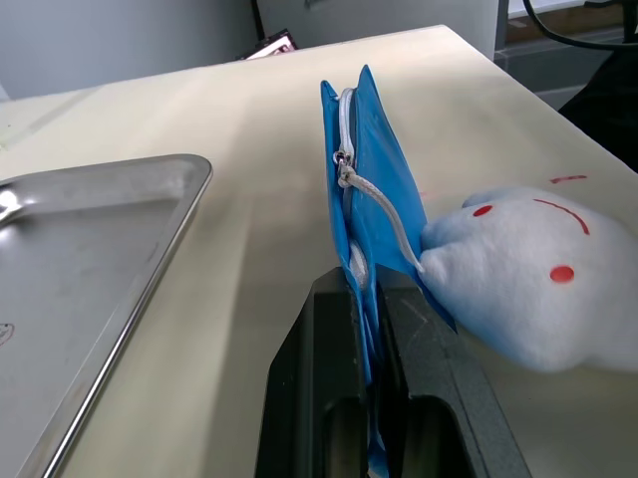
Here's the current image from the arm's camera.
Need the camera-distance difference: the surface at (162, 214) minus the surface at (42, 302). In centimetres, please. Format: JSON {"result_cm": 5.2}
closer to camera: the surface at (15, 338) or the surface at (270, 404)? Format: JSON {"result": "surface at (270, 404)"}
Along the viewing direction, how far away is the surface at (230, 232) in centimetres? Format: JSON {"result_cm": 24.7}
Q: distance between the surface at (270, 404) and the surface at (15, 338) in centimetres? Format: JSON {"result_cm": 21.7}
